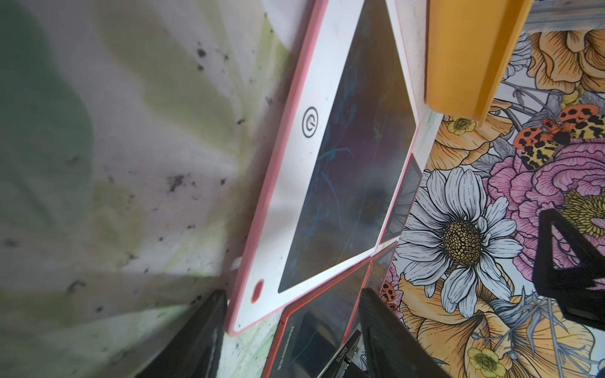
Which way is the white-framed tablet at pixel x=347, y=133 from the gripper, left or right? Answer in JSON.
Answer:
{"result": "right"}
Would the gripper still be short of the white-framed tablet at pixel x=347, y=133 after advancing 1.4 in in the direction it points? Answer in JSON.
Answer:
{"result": true}
